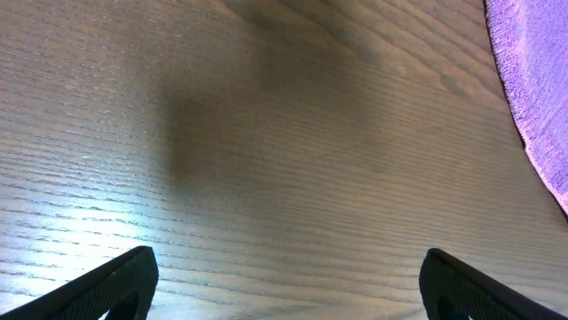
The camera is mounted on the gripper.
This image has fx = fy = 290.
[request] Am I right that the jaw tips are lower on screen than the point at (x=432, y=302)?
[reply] No.
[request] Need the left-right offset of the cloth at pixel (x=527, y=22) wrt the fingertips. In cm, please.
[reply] Right: 21.7 cm.
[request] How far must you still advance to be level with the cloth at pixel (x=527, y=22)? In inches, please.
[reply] 8.5 in.
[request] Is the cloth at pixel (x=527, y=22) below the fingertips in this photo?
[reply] No.
